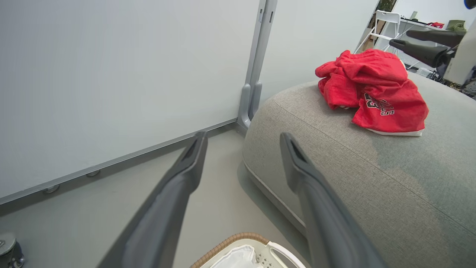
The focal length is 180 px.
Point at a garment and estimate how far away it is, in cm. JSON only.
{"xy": [366, 83], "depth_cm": 35.1}
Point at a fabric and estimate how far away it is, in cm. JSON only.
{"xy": [400, 178], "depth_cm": 28.8}
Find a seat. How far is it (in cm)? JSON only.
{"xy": [391, 17], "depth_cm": 237.7}
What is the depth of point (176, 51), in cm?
48.4
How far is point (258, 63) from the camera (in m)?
0.714
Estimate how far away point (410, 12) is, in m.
2.844
